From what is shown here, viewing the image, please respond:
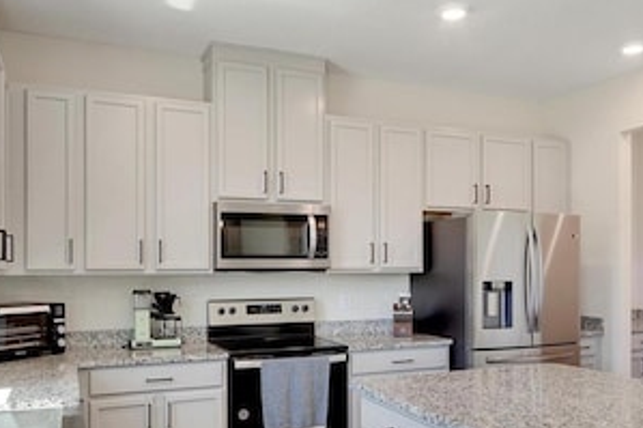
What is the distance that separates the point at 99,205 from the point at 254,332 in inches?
48.2

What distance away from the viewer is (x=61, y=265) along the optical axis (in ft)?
11.2

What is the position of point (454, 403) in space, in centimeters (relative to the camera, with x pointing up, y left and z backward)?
(-63, -45, -198)

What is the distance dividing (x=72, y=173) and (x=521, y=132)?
3362 mm

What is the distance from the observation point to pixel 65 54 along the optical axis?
151 inches

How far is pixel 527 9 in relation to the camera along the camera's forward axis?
130 inches

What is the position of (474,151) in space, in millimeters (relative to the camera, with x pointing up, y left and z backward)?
(427, -1098, -4427)

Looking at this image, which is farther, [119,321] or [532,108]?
[532,108]

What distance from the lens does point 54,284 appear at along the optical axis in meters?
3.66

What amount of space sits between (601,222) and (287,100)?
7.93ft

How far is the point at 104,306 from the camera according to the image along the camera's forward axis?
147 inches

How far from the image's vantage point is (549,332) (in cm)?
400

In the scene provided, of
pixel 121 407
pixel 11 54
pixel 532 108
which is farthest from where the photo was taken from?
pixel 532 108

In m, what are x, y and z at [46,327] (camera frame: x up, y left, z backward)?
(-0.63, 1.48, -3.34)

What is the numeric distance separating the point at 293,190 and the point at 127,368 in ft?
4.74

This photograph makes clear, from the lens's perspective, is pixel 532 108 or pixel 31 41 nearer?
pixel 31 41

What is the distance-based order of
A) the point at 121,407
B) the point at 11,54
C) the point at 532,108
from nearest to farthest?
the point at 121,407 → the point at 11,54 → the point at 532,108

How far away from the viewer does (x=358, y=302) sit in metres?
4.37

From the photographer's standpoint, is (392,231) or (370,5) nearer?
(370,5)

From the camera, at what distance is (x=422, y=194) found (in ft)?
14.0

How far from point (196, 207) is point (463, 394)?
2118 mm

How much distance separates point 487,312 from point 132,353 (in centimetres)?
217

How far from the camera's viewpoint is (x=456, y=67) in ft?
14.0
